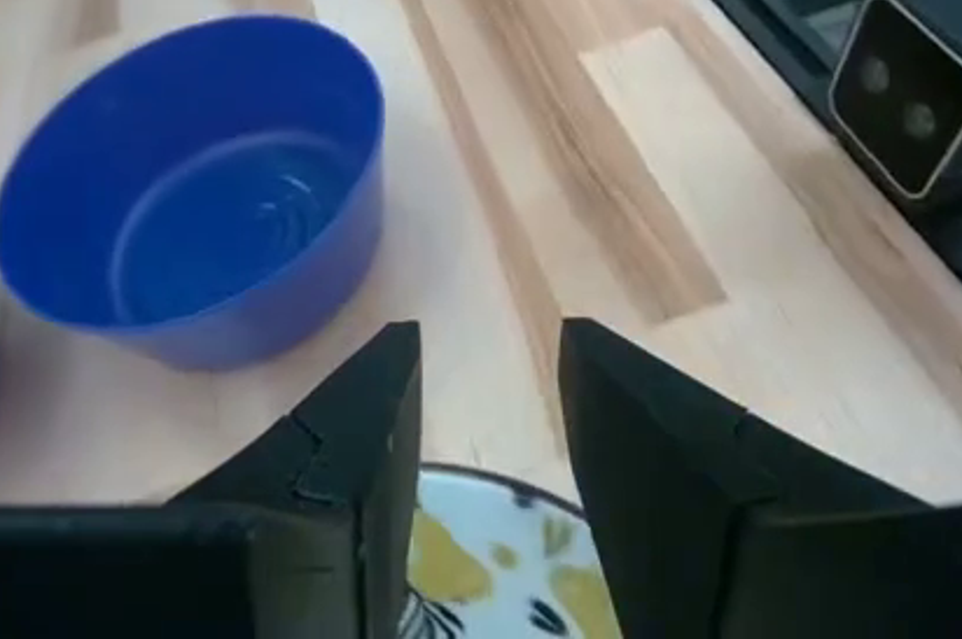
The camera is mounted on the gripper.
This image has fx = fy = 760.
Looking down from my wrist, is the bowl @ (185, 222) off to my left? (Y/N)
Y
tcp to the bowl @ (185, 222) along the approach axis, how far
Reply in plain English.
About 6.3 inches.
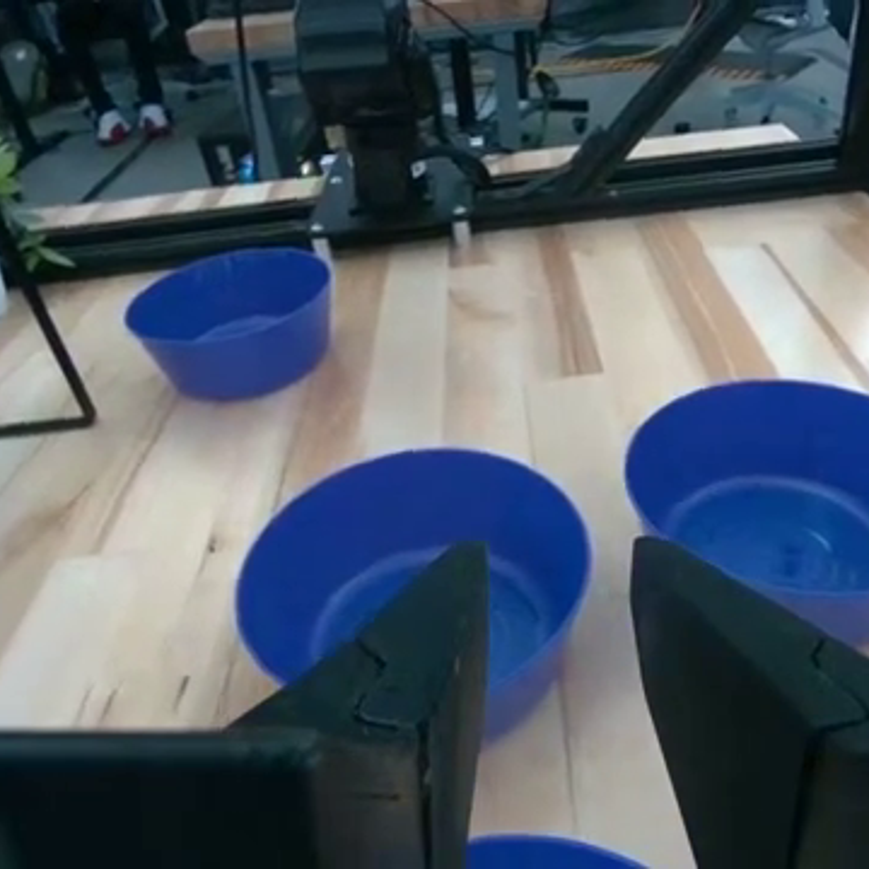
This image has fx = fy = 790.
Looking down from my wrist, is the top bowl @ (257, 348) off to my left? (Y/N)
Y
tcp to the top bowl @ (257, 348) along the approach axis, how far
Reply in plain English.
About 13.3 inches.
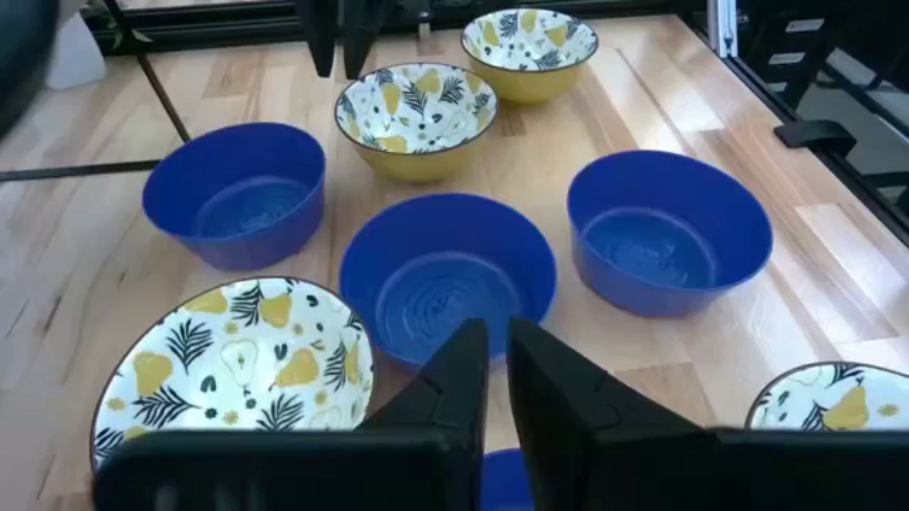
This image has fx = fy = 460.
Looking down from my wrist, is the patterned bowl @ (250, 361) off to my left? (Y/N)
Y
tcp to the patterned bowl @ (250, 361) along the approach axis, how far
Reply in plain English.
About 5.1 inches.
